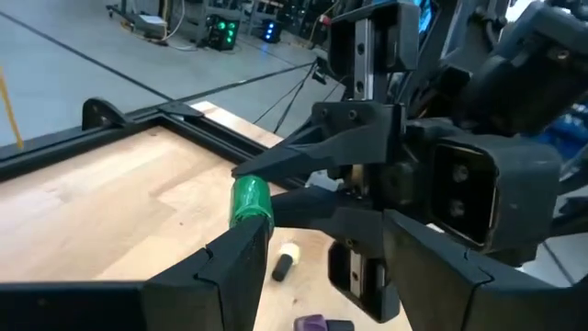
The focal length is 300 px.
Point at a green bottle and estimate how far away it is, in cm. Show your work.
Position in the image: (250, 192)
Endpoints: (231, 201), (270, 205)
Span in pixels = √((270 − 231)² + (205 − 201)²) = 39 px
Actual span ≈ 1.6 cm
Depth = focal length × actual span / span in pixels = 300 × 1.6 / 39 = 12.3 cm
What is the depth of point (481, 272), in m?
0.062
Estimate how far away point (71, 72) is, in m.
2.313
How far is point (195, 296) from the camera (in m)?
0.048
